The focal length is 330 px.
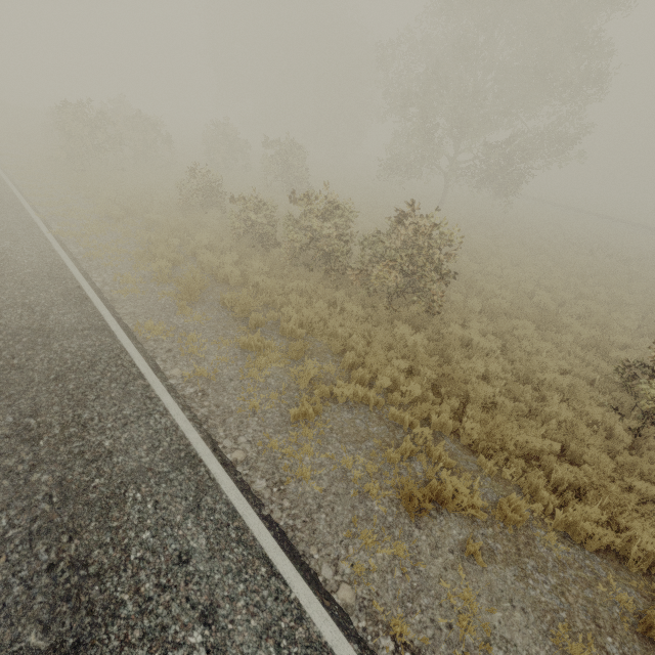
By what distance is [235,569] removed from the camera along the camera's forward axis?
373cm

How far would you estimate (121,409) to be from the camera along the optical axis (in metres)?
5.30

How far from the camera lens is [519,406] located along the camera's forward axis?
7.09 metres

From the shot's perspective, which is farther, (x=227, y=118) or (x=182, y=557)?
(x=227, y=118)

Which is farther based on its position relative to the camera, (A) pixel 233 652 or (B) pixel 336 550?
(B) pixel 336 550

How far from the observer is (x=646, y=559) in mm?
4527

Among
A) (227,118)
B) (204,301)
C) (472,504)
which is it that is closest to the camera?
(472,504)

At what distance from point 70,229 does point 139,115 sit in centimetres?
1485

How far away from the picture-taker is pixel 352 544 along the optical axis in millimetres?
4305

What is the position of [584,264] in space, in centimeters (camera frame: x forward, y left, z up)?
(1686, -1325, 324)

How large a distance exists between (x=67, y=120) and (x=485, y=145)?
22945 millimetres

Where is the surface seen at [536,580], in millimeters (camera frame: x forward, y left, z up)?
(4277, -2733, -3308)

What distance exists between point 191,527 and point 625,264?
24683 mm

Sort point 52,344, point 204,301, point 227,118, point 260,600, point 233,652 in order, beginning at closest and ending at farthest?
point 233,652 < point 260,600 < point 52,344 < point 204,301 < point 227,118

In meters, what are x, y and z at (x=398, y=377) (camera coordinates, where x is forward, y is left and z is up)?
(7.09, -1.54, -1.08)

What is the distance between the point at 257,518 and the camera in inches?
168

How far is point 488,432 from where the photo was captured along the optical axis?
612 cm

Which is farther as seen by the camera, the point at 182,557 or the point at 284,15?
the point at 284,15
